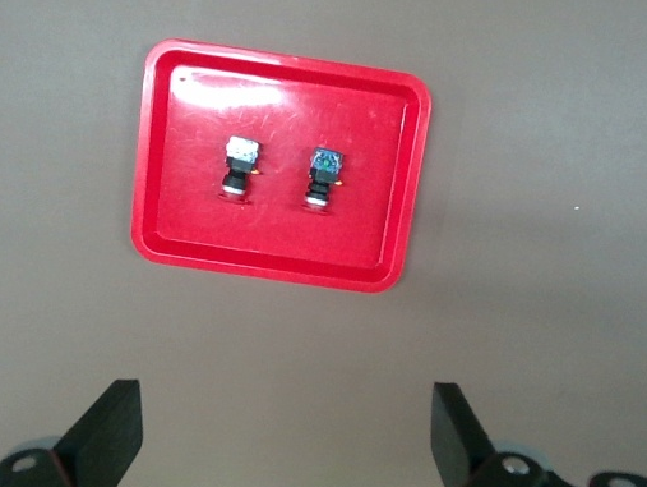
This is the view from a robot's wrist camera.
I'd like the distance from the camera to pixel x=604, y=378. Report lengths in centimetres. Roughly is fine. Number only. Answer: 68
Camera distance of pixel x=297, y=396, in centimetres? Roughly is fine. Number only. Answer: 67
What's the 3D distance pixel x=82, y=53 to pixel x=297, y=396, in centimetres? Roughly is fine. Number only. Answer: 51
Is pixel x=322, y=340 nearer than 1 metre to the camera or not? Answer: yes
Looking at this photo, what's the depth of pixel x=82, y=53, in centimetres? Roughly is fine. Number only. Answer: 57
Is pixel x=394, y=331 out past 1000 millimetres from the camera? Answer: no
